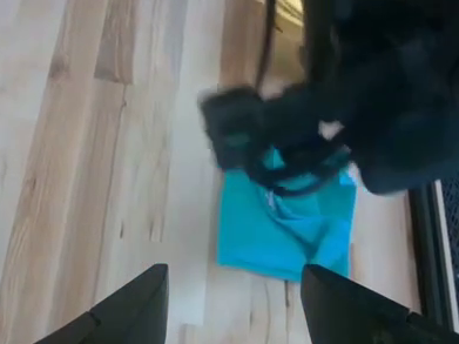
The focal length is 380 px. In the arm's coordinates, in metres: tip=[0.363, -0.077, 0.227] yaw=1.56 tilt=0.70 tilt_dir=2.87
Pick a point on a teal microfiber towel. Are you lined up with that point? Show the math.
Teal microfiber towel: pixel (281, 233)
Spot straight below the gripper: (152, 317)
Gap right in the picture: about 0.118 m
Gap up in the picture: about 0.079 m
Picture right, in the arm's axes = (cos(yaw), sin(yaw)) = (cos(1.56), sin(1.56)) = (0.011, 1.000)
Picture up, in the arm's axes = (-sin(yaw), cos(yaw)) = (-1.000, 0.011)
Move = gap right * picture right + gap up * picture up = 0.118 * (0.011, 1.000) + 0.079 * (-1.000, 0.011) = (-0.078, 0.119) m
Goal = tip + move = (0.363, -0.077) + (-0.078, 0.119) = (0.285, 0.042) m
Length of the move = sqrt((-0.078)^2 + 0.119^2) = 0.142 m
Lined up (within 0.02 m)? 0.142 >= 0.02, so no
